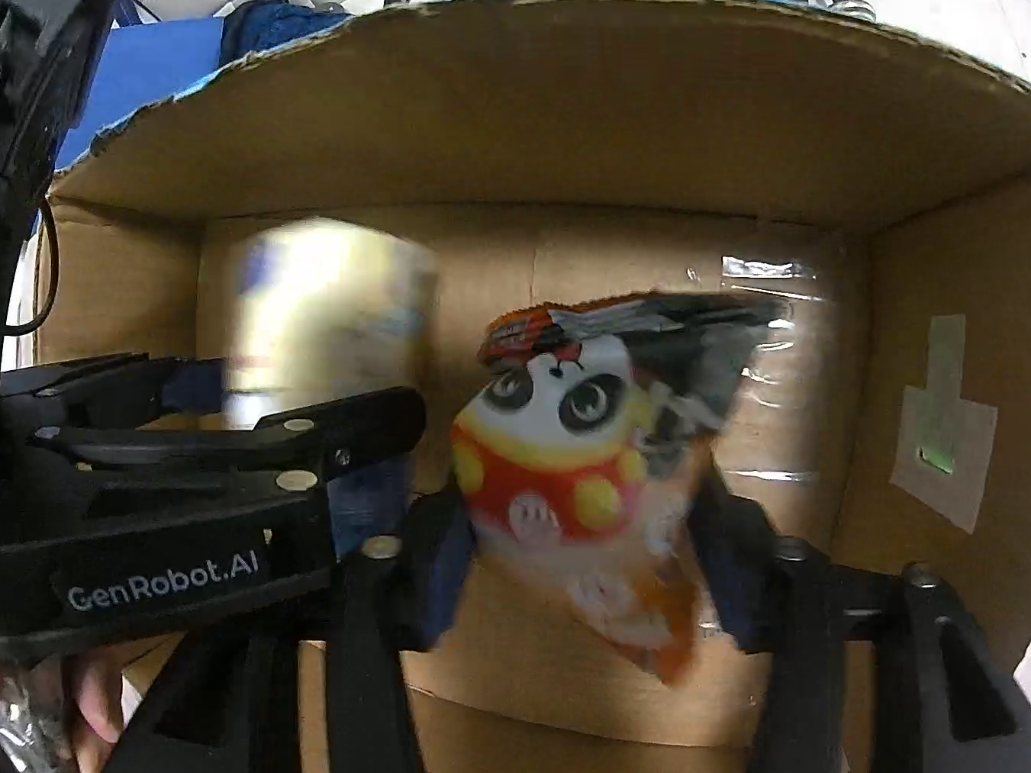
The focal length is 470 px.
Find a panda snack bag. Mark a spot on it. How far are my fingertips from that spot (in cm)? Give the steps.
Where the fingertips would meet: at (587, 467), depth: about 12.9 cm
Panda snack bag: at (580, 457), depth: about 8.9 cm
Forward = object depth - fingertip depth = 8.9 - 12.9 = -4.0 cm
Right of the fingertips: about -0.2 cm
Down from the fingertips: about -1.3 cm
Distance = sqrt(forward^2 + right^2 + down^2) = sqrt((-4.0)^2 + (-0.2)^2 + (-1.3)^2) = 4.2 cm
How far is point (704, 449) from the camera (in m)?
0.088
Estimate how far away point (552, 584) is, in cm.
9.3
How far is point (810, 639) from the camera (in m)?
0.050
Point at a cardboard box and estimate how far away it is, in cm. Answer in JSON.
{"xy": [568, 143], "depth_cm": 10.4}
